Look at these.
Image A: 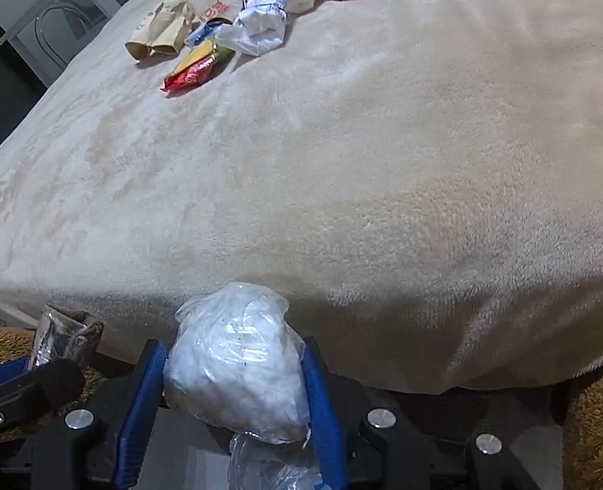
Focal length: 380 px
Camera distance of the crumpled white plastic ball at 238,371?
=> about 9.3 centimetres
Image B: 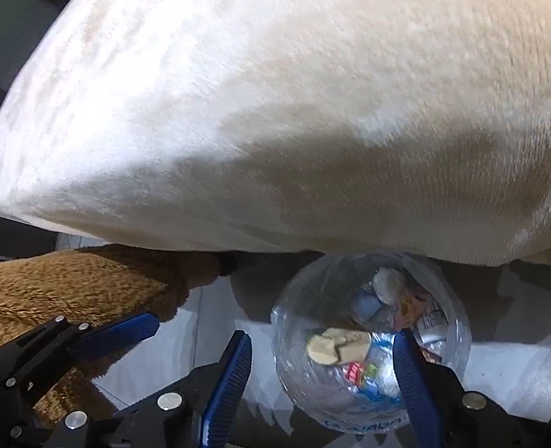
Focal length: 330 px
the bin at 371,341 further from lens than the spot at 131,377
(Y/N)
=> N
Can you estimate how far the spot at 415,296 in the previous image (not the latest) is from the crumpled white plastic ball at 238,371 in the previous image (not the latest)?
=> about 11.5 centimetres
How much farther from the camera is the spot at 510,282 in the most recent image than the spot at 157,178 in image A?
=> 14.5 centimetres
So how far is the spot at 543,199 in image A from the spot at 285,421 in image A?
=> about 15.4 centimetres
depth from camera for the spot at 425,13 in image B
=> about 8.2 centimetres
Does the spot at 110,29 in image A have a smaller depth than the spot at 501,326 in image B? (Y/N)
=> N
